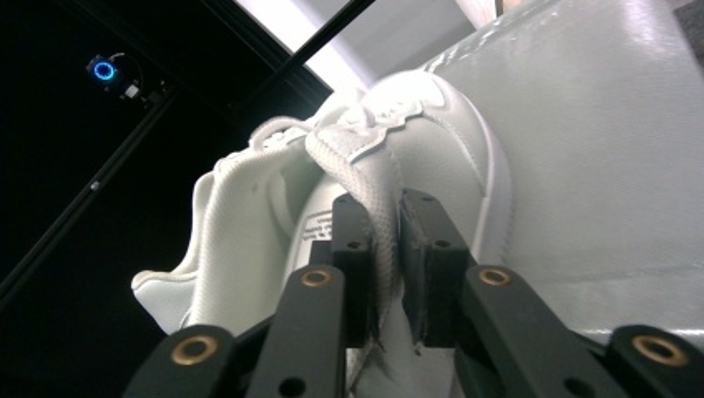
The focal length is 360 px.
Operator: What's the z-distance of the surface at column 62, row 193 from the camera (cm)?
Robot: 105.8 cm
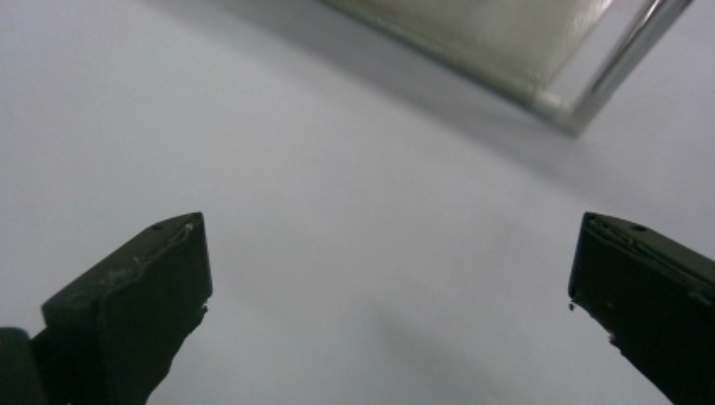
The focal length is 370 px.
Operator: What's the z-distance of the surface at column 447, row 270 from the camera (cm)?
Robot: 16.9 cm
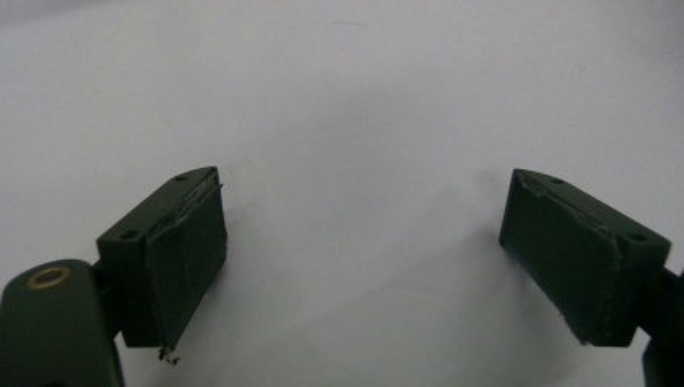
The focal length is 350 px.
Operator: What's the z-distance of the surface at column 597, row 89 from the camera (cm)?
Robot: 13.3 cm
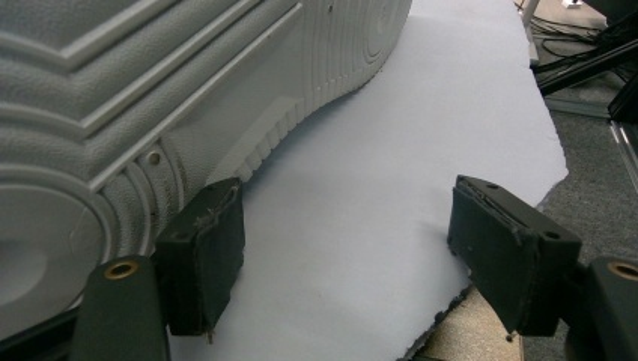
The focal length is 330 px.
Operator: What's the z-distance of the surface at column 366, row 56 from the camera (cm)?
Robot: 15.5 cm
